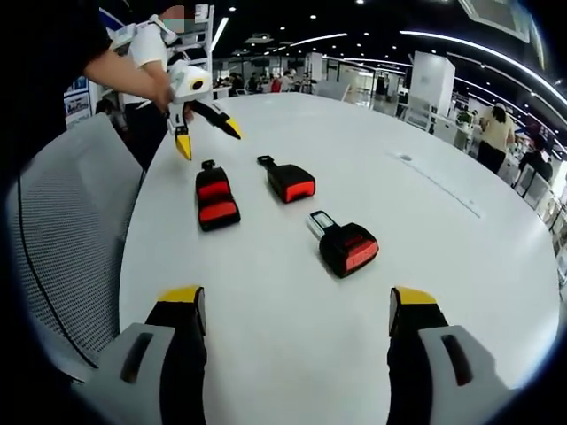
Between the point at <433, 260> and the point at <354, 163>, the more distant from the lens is the point at <354, 163>.
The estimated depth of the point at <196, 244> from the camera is 8 inches.
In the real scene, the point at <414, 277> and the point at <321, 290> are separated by 4 inches, point to point.
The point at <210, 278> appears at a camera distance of 7 inches.
